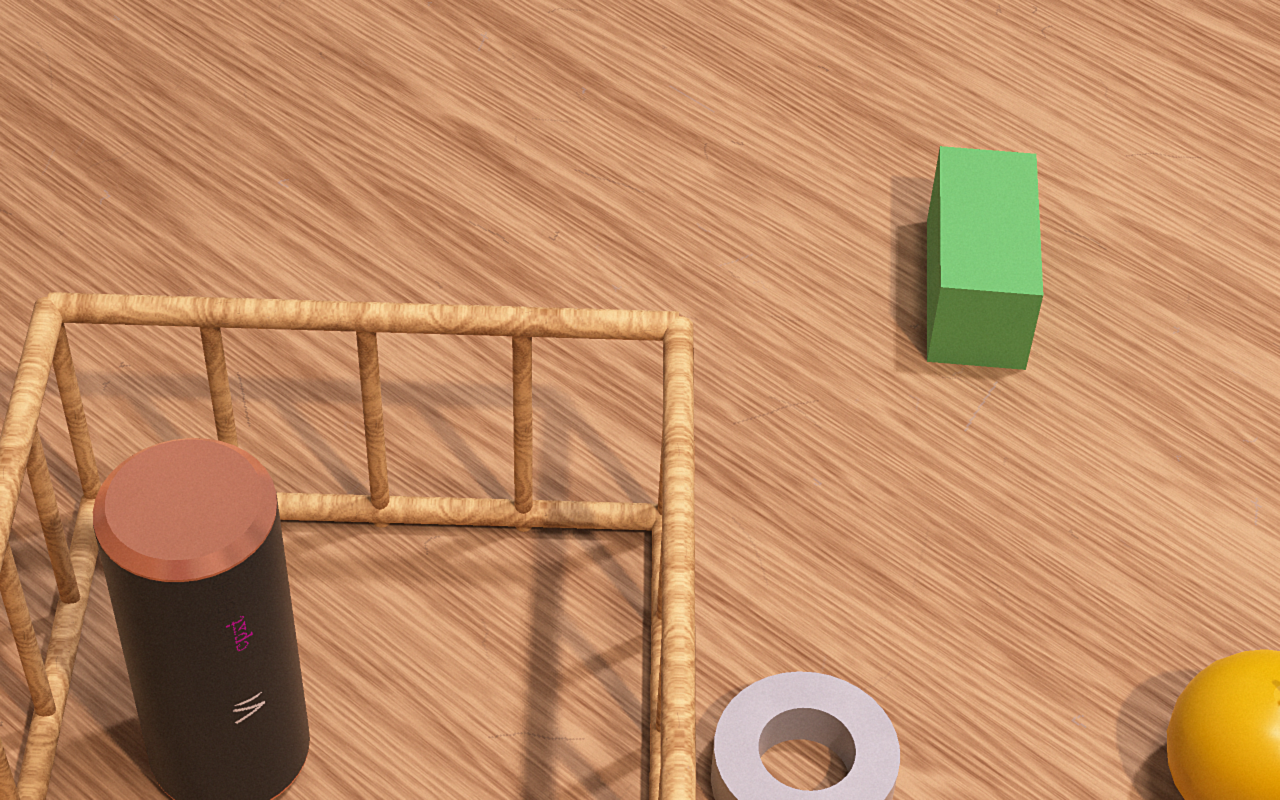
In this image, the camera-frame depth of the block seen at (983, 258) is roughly 87.1 centimetres.
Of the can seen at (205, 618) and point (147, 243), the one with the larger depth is point (147, 243).
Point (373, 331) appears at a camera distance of 74.9 centimetres.
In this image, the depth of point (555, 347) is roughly 89.0 centimetres.
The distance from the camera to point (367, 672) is 78.6 centimetres.
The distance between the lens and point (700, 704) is 78.2 centimetres.
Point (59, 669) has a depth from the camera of 77.0 centimetres.
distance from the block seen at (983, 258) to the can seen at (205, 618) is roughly 35.0 centimetres
